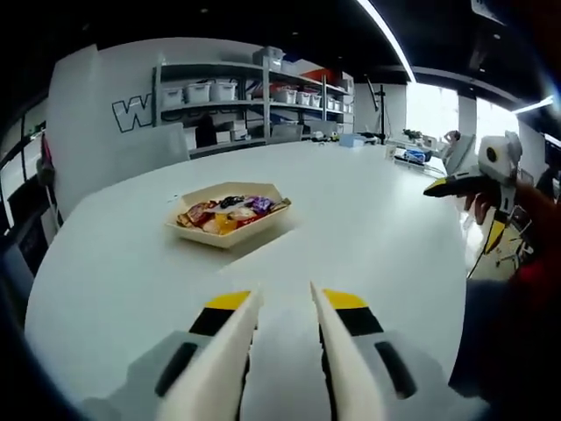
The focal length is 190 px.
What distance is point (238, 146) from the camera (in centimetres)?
277.7

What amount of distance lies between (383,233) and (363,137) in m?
1.408

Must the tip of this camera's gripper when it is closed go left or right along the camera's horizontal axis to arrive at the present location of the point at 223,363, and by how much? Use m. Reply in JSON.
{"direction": "left", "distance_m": 0.018}

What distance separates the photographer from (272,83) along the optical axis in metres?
2.835

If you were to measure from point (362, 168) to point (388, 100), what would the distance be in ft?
18.259

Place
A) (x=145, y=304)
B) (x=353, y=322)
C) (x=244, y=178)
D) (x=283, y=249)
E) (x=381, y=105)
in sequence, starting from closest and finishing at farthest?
(x=353, y=322) < (x=145, y=304) < (x=283, y=249) < (x=244, y=178) < (x=381, y=105)

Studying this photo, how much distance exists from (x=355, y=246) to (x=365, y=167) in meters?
0.512

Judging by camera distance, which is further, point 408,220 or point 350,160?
point 350,160

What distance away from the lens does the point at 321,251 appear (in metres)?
0.234

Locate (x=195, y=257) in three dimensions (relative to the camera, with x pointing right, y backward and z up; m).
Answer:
(-0.118, -0.222, -0.062)

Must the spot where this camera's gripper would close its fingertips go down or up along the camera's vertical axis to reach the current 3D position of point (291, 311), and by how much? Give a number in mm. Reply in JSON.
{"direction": "down", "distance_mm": 43}

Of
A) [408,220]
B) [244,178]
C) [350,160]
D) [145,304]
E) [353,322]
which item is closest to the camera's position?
[353,322]

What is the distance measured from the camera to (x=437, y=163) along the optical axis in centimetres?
93.5

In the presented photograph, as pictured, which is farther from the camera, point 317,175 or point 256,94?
point 256,94

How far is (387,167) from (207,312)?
31.26 inches

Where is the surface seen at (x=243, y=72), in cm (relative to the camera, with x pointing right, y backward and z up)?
(-59.9, -211.0, 202.7)

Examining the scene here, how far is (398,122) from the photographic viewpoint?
13.882 ft

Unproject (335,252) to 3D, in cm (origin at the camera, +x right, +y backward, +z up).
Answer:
(6.6, -23.1, -5.4)

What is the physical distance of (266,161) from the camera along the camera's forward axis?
748 mm

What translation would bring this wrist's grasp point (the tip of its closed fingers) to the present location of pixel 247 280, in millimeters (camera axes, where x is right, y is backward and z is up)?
(-38, -67, -26)

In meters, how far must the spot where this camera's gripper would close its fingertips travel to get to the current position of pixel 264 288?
0.066

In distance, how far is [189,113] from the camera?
2.148 metres

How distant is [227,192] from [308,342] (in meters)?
0.333

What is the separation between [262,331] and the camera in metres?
0.135

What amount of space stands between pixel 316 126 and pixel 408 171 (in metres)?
2.325

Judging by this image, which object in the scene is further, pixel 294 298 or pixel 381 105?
pixel 381 105

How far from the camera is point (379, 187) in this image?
456mm
